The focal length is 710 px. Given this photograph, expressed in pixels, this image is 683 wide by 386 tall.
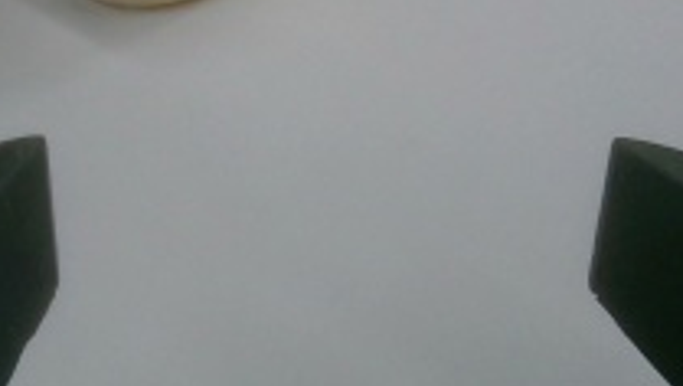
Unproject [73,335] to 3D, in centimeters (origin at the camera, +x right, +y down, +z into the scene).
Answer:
(-8.6, 4.5, 22.2)

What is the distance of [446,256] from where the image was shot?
256 mm

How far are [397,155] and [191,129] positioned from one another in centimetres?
8.8

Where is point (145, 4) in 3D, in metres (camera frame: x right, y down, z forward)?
(-0.108, -0.104, 0.375)

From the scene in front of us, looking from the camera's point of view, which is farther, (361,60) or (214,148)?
(361,60)

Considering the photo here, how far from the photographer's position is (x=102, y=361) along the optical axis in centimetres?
21.6

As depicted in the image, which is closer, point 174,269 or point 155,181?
point 174,269

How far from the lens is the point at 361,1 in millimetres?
393

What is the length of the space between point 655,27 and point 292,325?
26.5 cm

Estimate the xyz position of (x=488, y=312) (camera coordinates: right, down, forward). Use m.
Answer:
(0.046, 0.038, 0.240)

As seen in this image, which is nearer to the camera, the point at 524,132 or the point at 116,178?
the point at 116,178

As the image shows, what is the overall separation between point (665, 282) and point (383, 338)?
0.466 feet

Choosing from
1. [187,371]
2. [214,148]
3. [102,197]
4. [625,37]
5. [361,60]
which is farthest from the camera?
[625,37]

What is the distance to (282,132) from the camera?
0.994 ft

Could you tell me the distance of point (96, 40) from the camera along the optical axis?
35.2 cm

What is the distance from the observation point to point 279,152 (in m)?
0.29

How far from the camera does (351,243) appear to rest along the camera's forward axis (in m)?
0.26

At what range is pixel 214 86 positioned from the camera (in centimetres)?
32.5

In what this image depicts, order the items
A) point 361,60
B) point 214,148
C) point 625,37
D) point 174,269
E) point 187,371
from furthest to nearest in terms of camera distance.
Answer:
point 625,37
point 361,60
point 214,148
point 174,269
point 187,371

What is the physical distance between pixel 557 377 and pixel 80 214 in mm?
172

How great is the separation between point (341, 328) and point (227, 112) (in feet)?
0.40

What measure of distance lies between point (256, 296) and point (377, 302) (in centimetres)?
4.0

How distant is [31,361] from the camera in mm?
213
